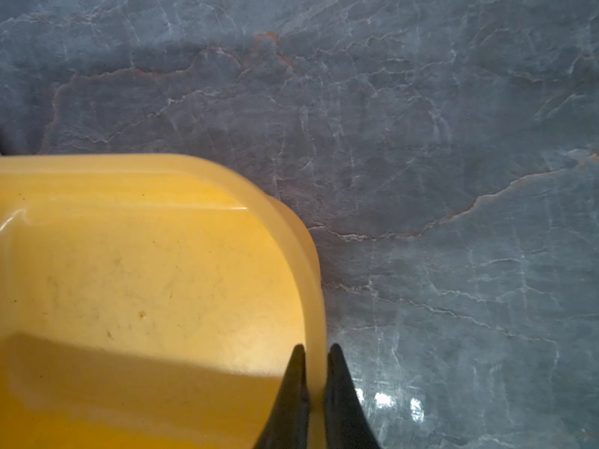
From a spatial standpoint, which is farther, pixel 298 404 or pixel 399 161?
pixel 399 161

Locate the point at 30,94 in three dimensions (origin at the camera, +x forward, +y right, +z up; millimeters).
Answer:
(165, -168, 76)

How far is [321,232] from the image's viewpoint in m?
0.137

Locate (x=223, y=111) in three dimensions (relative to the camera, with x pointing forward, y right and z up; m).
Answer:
(0.142, -0.042, 0.059)

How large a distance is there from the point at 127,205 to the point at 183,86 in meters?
0.072

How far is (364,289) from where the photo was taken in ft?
0.445

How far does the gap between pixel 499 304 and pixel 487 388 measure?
43 millimetres

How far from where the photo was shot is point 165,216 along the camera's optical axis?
148 millimetres

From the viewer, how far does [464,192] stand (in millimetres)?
121

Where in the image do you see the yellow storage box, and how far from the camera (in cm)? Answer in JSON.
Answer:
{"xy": [126, 292], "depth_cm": 16.3}

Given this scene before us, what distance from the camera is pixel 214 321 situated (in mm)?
150

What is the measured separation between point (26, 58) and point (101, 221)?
10.7 cm

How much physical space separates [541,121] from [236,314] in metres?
0.179

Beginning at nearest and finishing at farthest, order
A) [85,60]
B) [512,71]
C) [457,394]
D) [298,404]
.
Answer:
[298,404]
[512,71]
[457,394]
[85,60]

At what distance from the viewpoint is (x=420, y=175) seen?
12.4 cm

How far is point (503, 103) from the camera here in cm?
11.3

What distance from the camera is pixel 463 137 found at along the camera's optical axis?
118 mm

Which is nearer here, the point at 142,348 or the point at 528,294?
the point at 528,294
